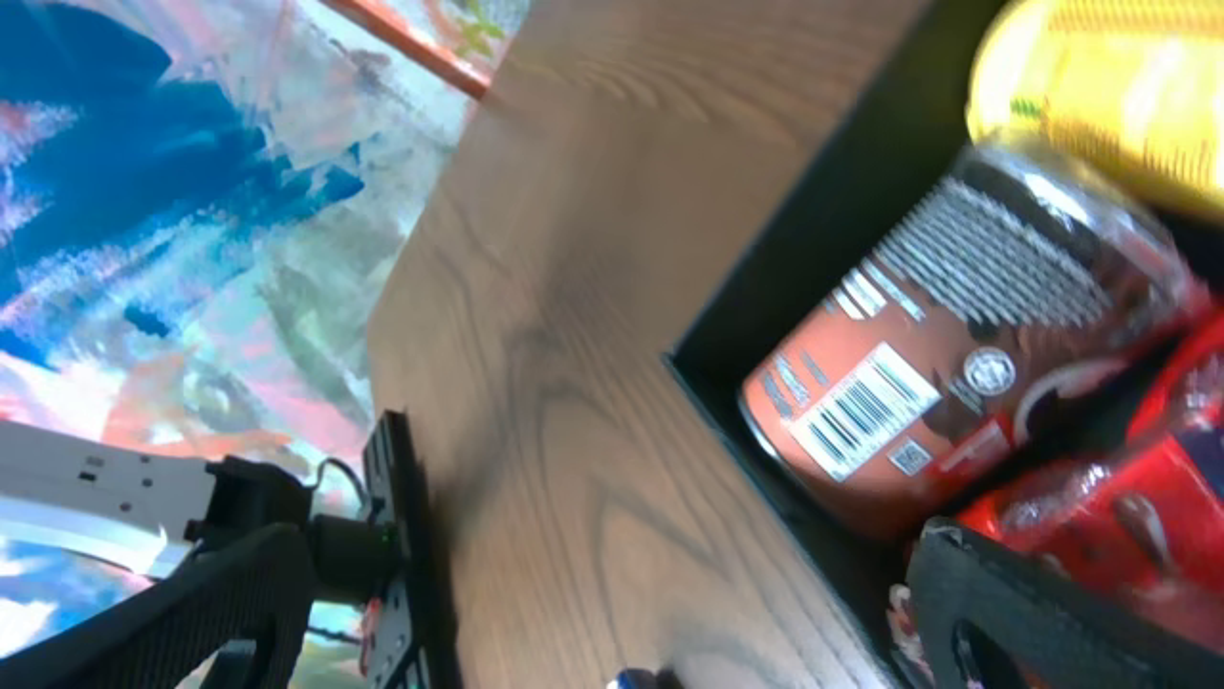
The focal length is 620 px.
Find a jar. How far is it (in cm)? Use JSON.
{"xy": [918, 366], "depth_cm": 16.0}
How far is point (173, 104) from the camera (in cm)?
78.9
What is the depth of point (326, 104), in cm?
85.2
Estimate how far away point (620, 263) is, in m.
0.425
